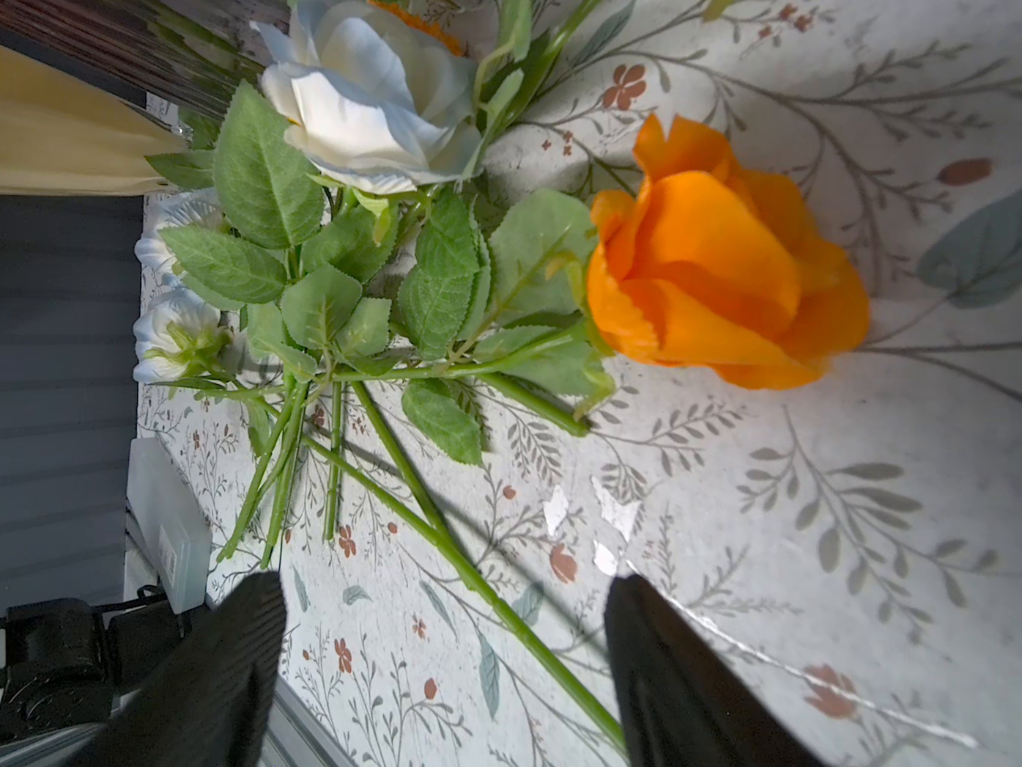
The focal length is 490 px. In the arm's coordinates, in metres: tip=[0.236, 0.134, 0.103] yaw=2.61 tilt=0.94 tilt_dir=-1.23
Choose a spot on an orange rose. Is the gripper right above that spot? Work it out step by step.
Orange rose: pixel (721, 285)
Going straight down, the gripper lands at: (665, 501)
Offset right in the picture ≈ 0.035 m
Offset up in the picture ≈ 0.057 m
Picture right, in the arm's axes = (cos(yaw), sin(yaw)) = (cos(2.61), sin(2.61)) = (-0.862, 0.507)
Picture up, in the arm's axes = (-sin(yaw), cos(yaw)) = (-0.507, -0.862)
Move = offset right × picture right + offset up × picture up = 0.035 × (-0.862, 0.507) + 0.057 × (-0.507, -0.862) = (-0.059, -0.031) m
New position = tip + move = (0.236, 0.134) + (-0.059, -0.031) = (0.177, 0.103) m
Distance to move = √((-0.059)² + (-0.031)²) = 0.067 m
Lined up (within 0.02 m)? 0.067 ≥ 0.02, so no
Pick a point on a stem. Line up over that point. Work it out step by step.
Stem: pixel (413, 520)
Going straight down, the gripper lands at: (665, 501)
Offset right in the picture ≈ -0.110 m
Offset up in the picture ≈ -0.028 m
Picture right, in the arm's axes = (cos(yaw), sin(yaw)) = (cos(2.61), sin(2.61)) = (-0.862, 0.507)
Picture up, in the arm's axes = (-sin(yaw), cos(yaw)) = (-0.507, -0.862)
Move = offset right × picture right + offset up × picture up = -0.110 × (-0.862, 0.507) + (-0.028) × (-0.507, -0.862) = (0.109, -0.032) m
New position = tip + move = (0.236, 0.134) + (0.109, -0.032) = (0.345, 0.102) m
Distance to move = √(0.109² + (-0.032)²) = 0.114 m
Lined up before moving (within 0.02 m)? 0.114 ≥ 0.02, so no
